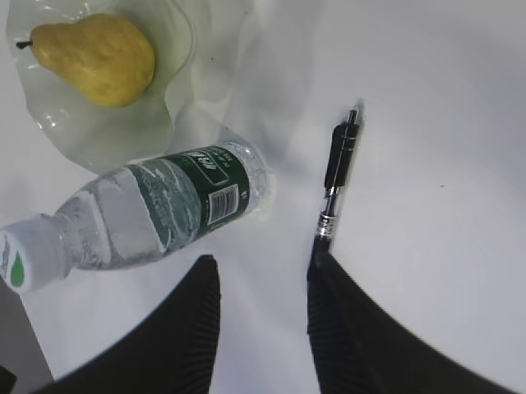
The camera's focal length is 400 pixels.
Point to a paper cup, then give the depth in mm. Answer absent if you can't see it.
absent

At which pixel can you see the yellow pear, and how far away, in mm? Answer absent if you can't see it.
<94, 57>, 303 millimeters

Locate the black pen and estimate the distance from the camera (mm). Answer absent if you can't see it.
<337, 176>, 272 millimeters

